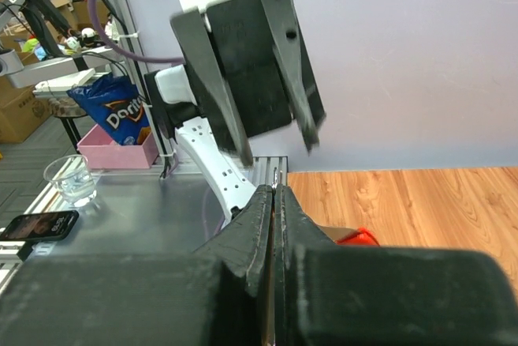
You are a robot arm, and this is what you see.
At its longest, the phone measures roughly 0.153 m.
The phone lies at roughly 0.706 m from the camera.
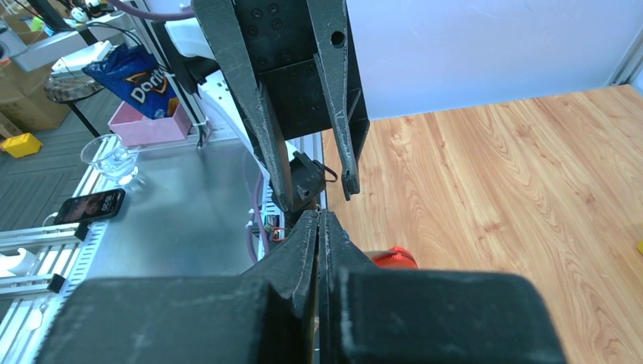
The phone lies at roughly 0.708 m from the camera.
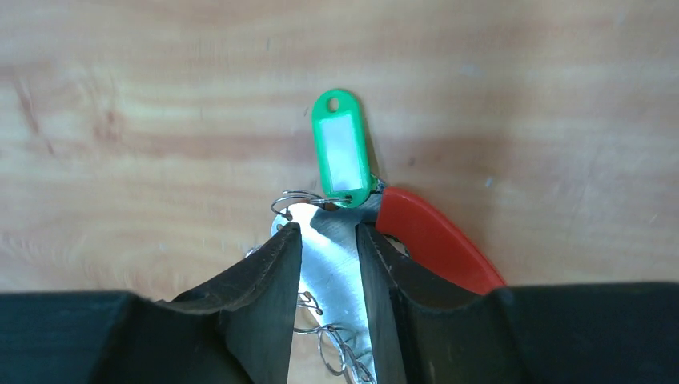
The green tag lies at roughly 0.139 m from the camera.
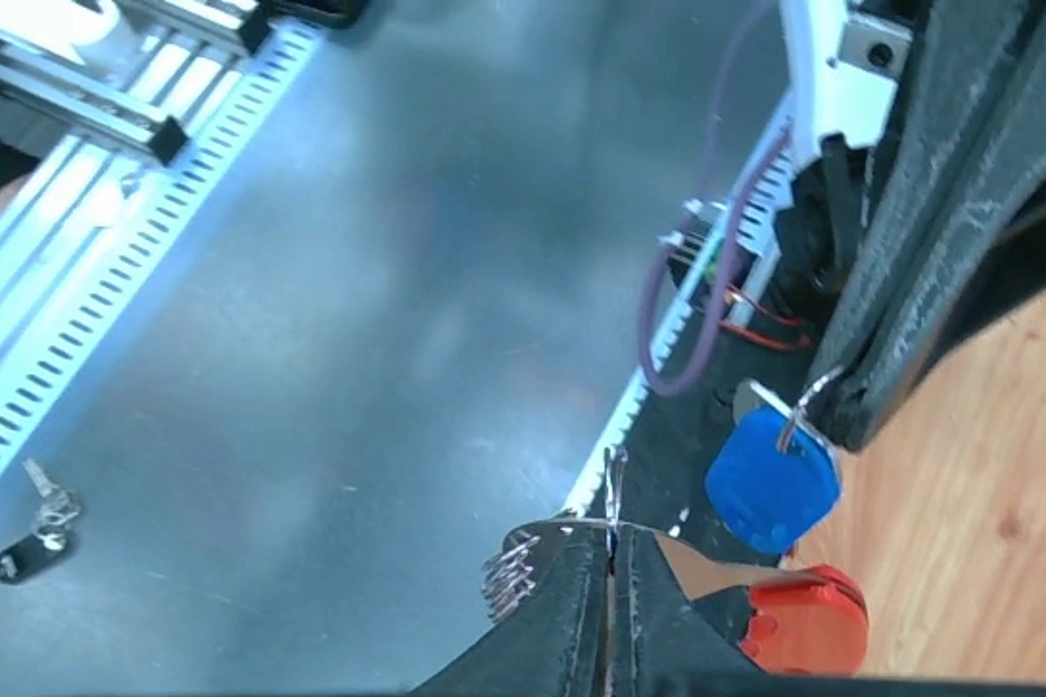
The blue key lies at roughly 0.140 m from the camera.
